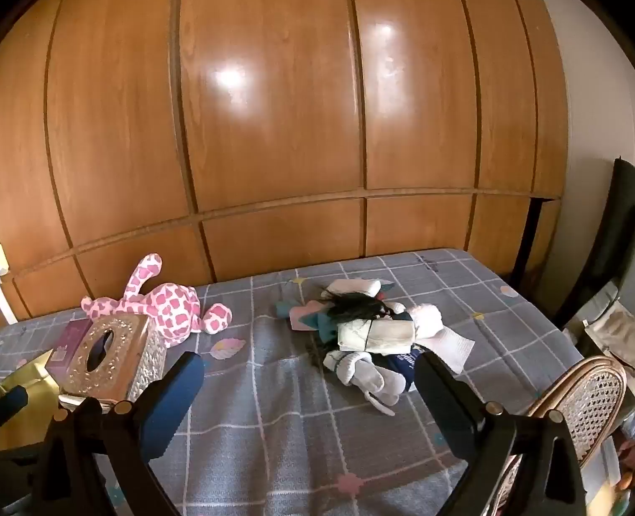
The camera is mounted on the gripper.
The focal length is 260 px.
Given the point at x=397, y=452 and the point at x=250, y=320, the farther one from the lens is the point at x=250, y=320.
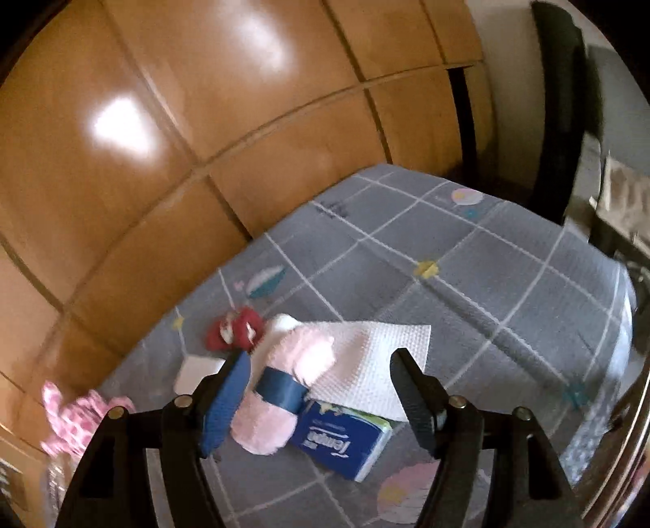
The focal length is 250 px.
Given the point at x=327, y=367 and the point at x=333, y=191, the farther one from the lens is the point at x=333, y=191.
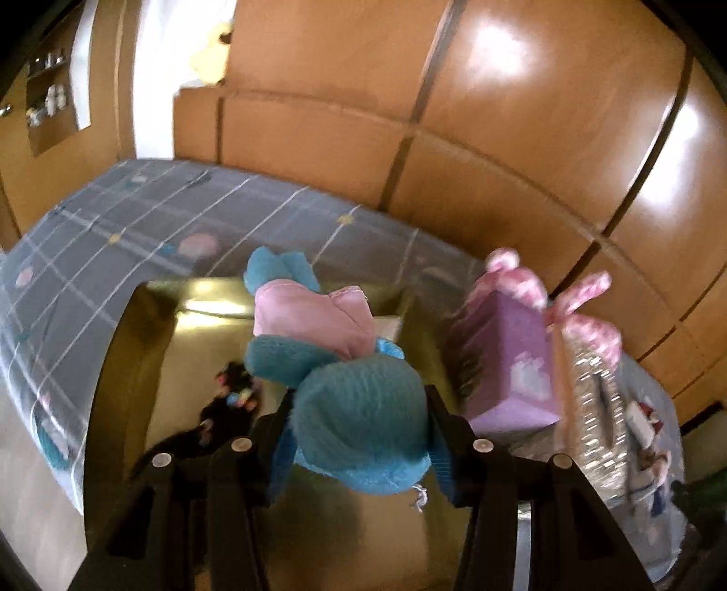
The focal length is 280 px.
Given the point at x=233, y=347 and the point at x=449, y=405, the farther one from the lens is the point at x=233, y=347.
